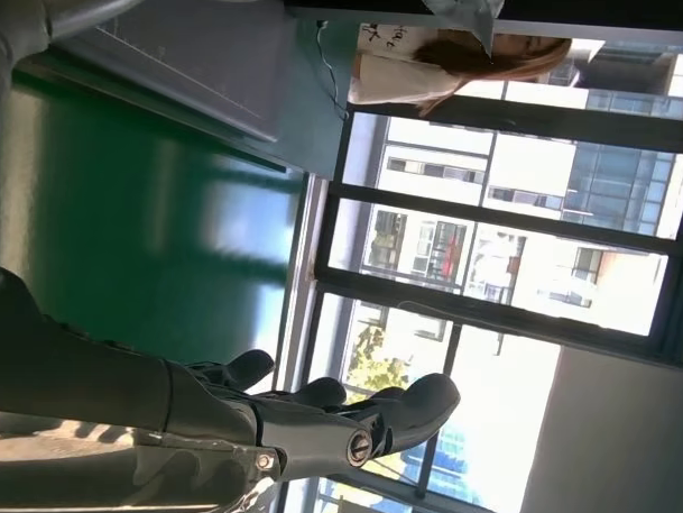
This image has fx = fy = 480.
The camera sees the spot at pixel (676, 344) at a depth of 243.9cm.
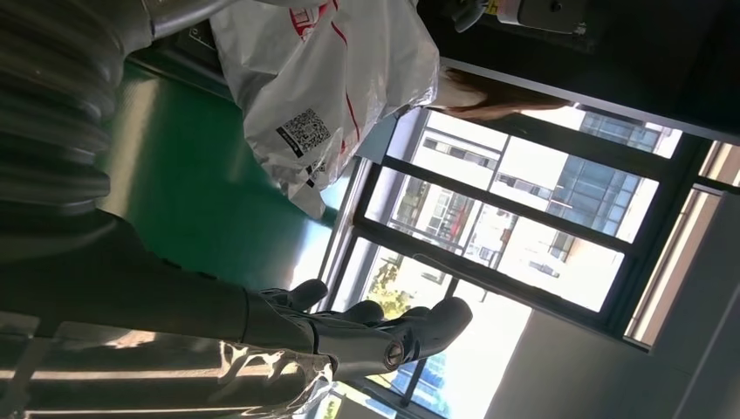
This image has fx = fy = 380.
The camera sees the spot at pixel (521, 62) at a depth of 47.6cm.
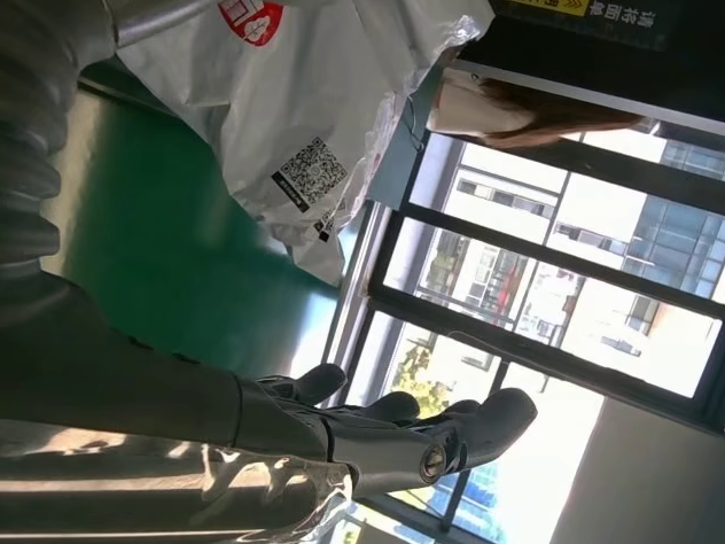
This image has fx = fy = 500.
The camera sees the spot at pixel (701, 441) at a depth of 226.4cm.
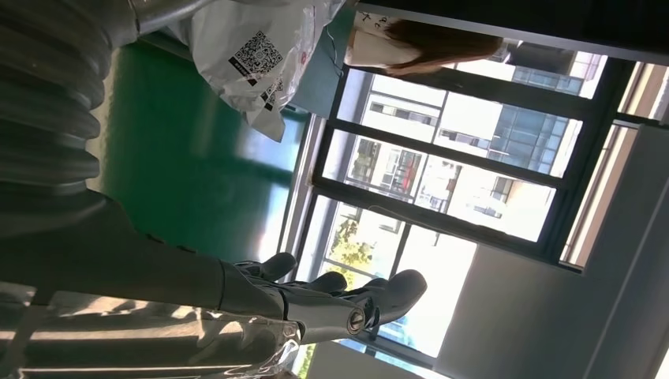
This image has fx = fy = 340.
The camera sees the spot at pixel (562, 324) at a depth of 236.3cm.
